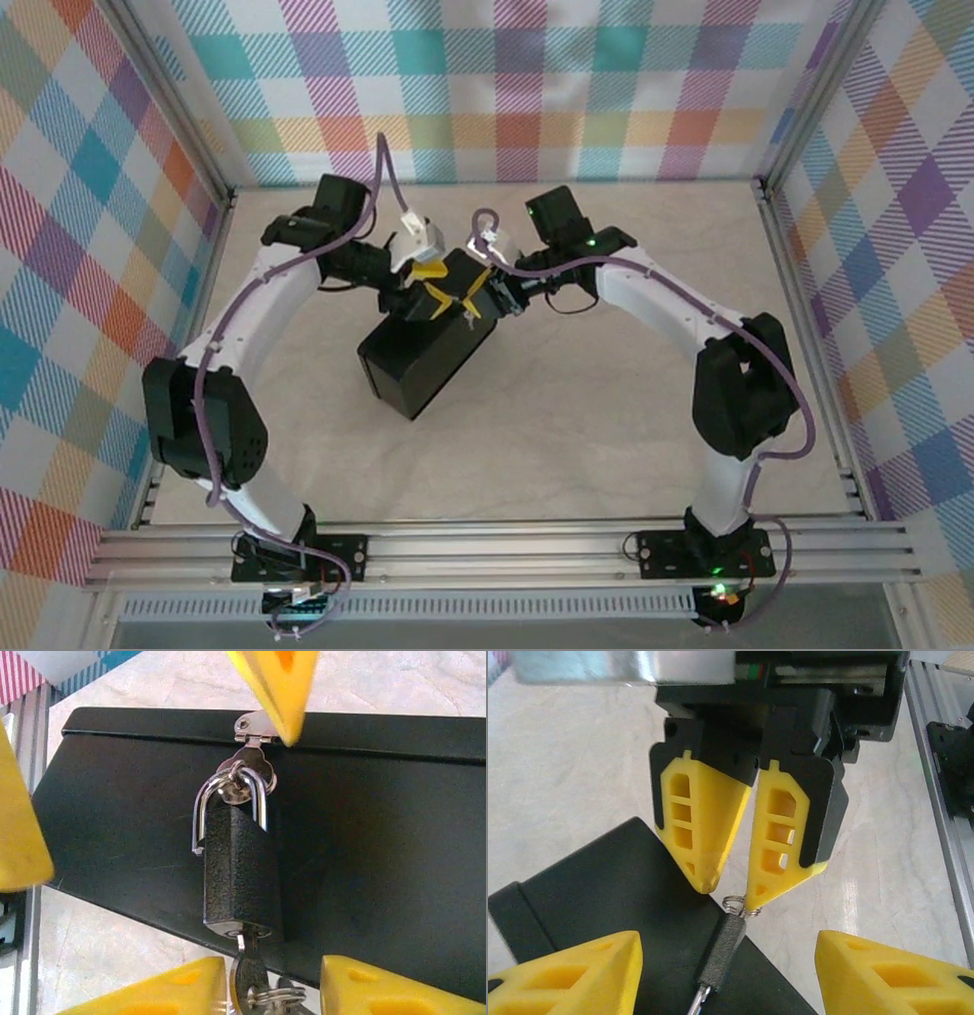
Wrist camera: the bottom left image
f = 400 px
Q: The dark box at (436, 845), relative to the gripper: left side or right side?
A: Right.
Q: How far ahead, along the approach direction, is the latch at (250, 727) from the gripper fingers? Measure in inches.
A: 3.1in.
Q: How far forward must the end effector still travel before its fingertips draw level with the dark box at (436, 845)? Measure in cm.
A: 2.5cm.
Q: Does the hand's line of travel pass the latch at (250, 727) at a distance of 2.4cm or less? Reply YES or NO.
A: NO.
